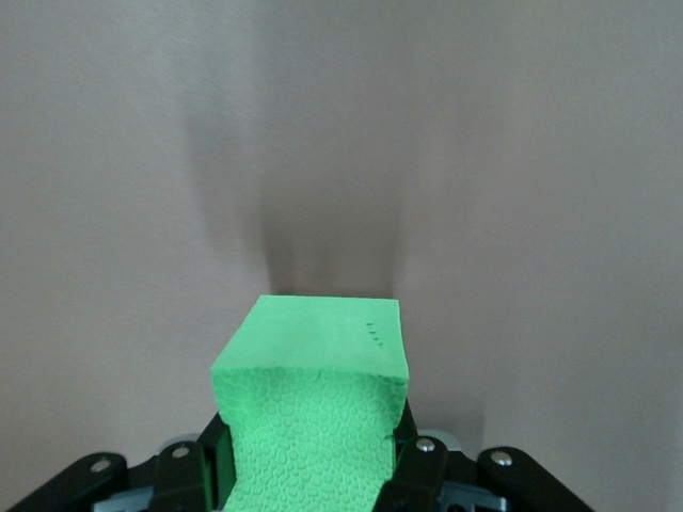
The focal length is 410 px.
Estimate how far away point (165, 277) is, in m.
0.197
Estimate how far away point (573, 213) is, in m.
0.210
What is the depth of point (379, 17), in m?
0.179
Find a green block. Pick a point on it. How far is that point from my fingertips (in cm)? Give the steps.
Where the fingertips would meet: pixel (316, 408), depth ~ 16.4 cm
Green block: pixel (310, 378), depth ~ 12.1 cm
Forward = object depth - fingertip depth = 12.1 - 16.4 = -4.3 cm
Right of the fingertips ~ 0.1 cm
Down from the fingertips ~ -2.4 cm
Distance = sqrt(forward**2 + right**2 + down**2) = sqrt((-4.3)**2 + 0.1**2 + (-2.4)**2) = 4.9 cm
